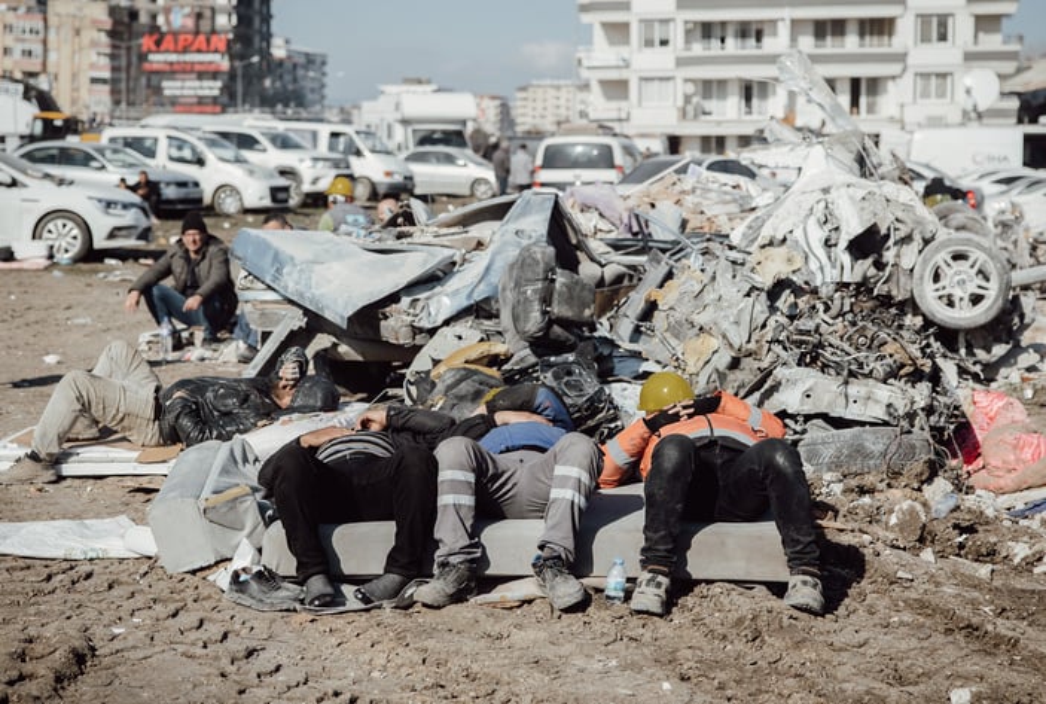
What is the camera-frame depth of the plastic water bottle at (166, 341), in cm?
1133.6
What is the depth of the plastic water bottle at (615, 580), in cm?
516.0
